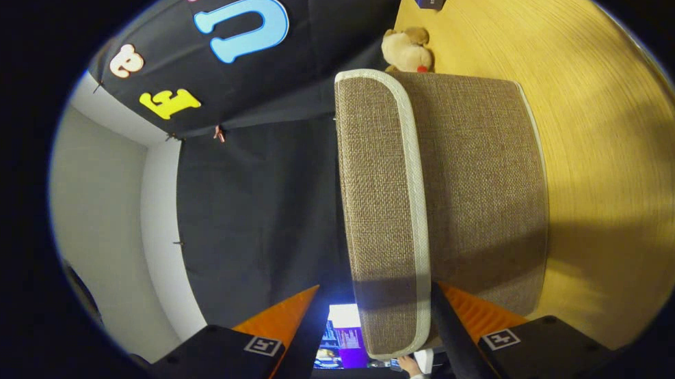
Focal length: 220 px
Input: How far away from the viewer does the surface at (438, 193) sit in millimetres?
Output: It's 139 millimeters away.
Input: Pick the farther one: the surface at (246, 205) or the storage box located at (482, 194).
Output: The surface at (246, 205) is deeper.
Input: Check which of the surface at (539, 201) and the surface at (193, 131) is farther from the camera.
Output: It's the surface at (193, 131).
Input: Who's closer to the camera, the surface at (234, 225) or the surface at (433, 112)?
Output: It's the surface at (433, 112).
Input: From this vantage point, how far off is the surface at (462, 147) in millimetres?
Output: Roughly 140 millimeters from the viewpoint.
